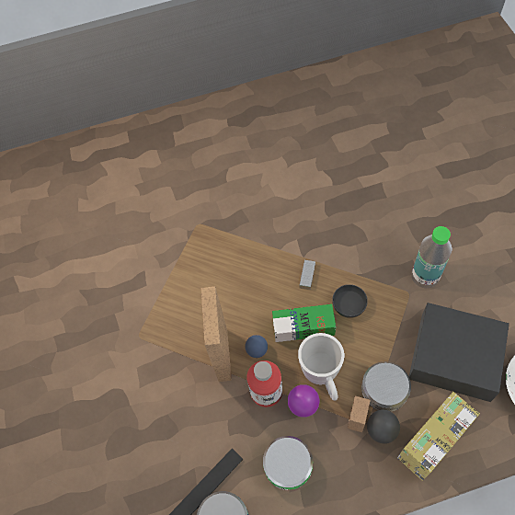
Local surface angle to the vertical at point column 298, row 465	90°
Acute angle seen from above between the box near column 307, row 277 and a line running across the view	78°
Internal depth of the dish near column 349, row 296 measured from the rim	1.7 cm
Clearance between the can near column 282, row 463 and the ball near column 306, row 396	3.7 cm
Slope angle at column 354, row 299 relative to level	0°
